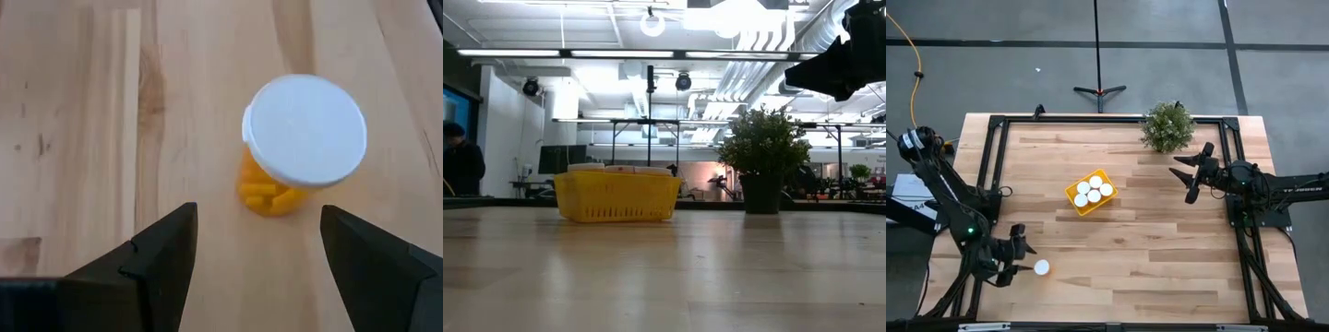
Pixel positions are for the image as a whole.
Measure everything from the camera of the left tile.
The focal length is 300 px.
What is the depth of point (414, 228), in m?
0.181
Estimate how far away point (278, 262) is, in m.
0.161
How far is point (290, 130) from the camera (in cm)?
11.7
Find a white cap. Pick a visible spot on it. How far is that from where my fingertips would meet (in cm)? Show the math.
Where the fingertips would meet: at (264, 220), depth ≈ 11.0 cm
White cap: at (305, 129), depth ≈ 11.8 cm
Forward = object depth - fingertip depth = 11.8 - 11.0 = 0.8 cm
Right of the fingertips ≈ 1.7 cm
Down from the fingertips ≈ -3.4 cm
Straight-line distance = √(forward² + right² + down²) = √(0.8² + 1.7² + (-3.4)²) = 3.9 cm
